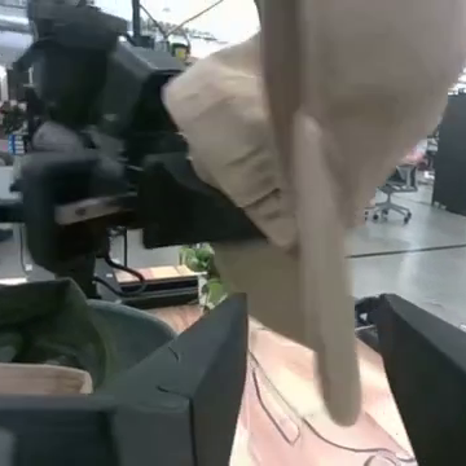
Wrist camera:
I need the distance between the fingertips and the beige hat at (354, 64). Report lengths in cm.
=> 7.4 centimetres.
